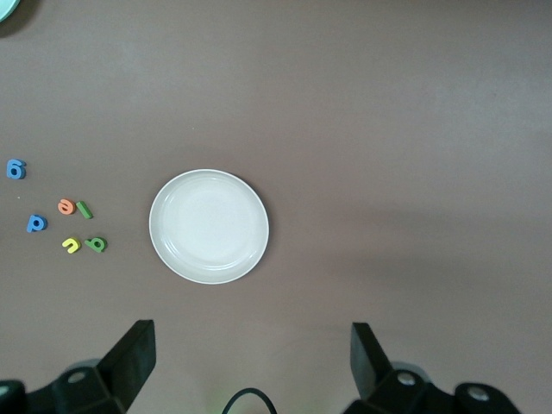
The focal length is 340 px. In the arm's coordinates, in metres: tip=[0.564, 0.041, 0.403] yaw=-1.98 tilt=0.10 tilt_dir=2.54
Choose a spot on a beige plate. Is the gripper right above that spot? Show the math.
Beige plate: at (209, 225)
Spot straight below the gripper: (273, 192)
Gap right in the picture ≈ -0.111 m
Gap up in the picture ≈ -0.057 m
Picture right, in the arm's axes = (cos(yaw), sin(yaw)) = (cos(-1.98), sin(-1.98)) = (-0.398, -0.917)
Picture up, in the arm's axes = (-sin(yaw), cos(yaw)) = (0.917, -0.398)
Move = gap right · picture right + gap up · picture up = -0.111 · (-0.398, -0.917) + (-0.057) · (0.917, -0.398) = (-0.008, 0.124) m
Goal = tip + move = (0.564, 0.041) + (-0.008, 0.124) = (0.556, 0.165) m
Length of the move = √((-0.008)² + 0.124²) = 0.124 m
Lined up (within 0.02 m)? 0.124 ≥ 0.02, so no
